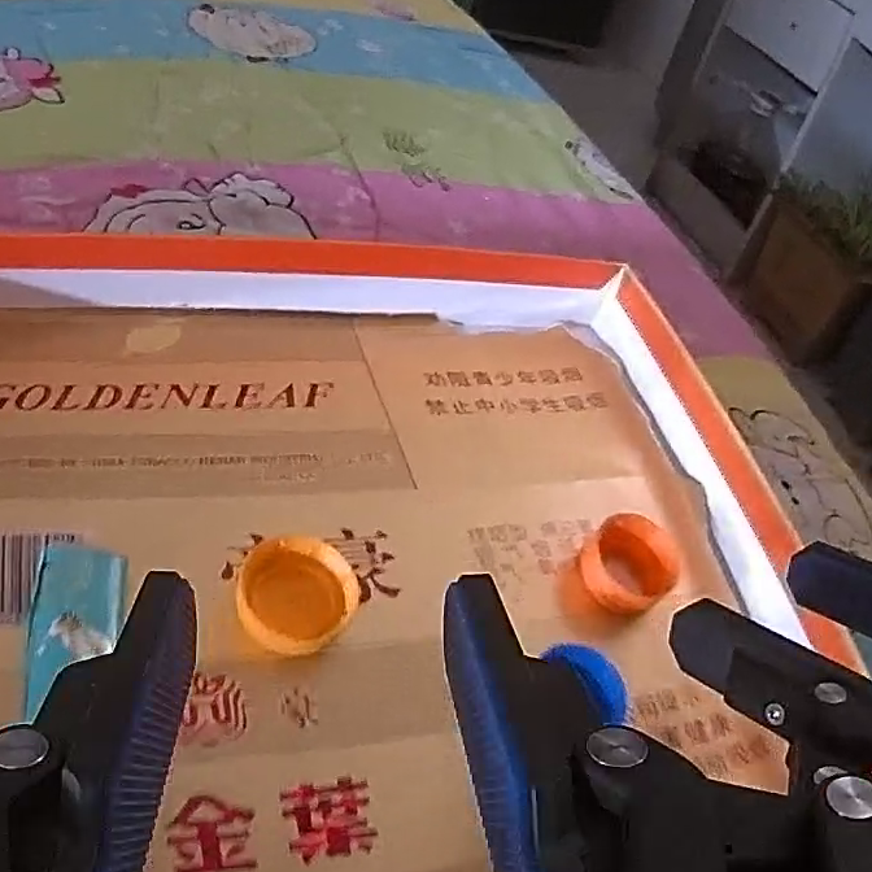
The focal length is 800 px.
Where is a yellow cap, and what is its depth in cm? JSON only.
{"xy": [292, 589], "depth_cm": 20.3}
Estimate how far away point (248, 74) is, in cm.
45.2
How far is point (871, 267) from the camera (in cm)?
114.3
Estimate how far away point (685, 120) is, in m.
1.572
